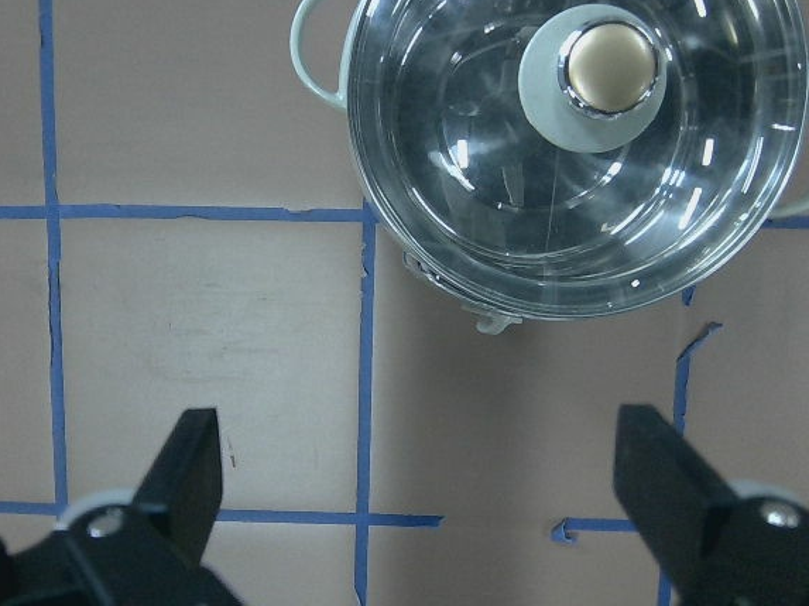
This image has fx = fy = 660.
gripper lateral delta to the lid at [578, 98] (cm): 7.6 to the right
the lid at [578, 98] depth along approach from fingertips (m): 0.149
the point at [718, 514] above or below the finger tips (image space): below
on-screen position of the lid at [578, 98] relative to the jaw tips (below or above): above
